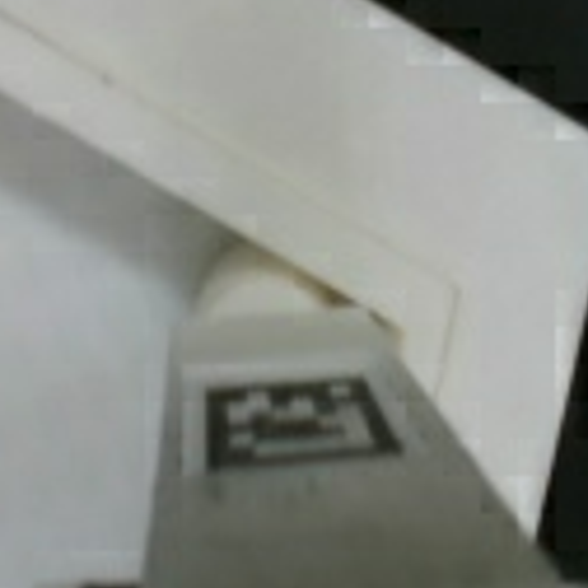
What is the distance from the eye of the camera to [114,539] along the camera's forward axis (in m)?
0.155

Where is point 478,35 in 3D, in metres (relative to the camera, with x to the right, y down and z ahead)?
(0.036, -0.029, 0.147)

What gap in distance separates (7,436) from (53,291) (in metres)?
0.020

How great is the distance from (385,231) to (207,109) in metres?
0.031

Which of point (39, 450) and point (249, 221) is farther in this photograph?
point (39, 450)

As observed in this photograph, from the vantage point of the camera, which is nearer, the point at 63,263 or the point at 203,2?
the point at 203,2

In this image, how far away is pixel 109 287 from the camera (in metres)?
0.149

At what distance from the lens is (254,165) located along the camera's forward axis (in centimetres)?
12.1

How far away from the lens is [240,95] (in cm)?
12.0

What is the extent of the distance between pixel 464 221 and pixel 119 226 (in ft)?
0.224

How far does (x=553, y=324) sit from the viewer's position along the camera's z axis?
0.125 meters

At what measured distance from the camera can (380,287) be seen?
0.407 feet

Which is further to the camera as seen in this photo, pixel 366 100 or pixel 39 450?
pixel 39 450

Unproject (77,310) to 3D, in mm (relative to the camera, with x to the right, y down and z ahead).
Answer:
(-44, 2, 150)

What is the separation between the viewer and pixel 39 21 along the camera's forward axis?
0.119 meters

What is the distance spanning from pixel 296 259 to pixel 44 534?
6.9 centimetres

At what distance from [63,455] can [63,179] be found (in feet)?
0.107

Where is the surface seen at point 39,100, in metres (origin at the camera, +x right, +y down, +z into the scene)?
(-0.042, -0.018, 0.120)

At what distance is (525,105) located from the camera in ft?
0.397

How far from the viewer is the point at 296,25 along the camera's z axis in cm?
11.8
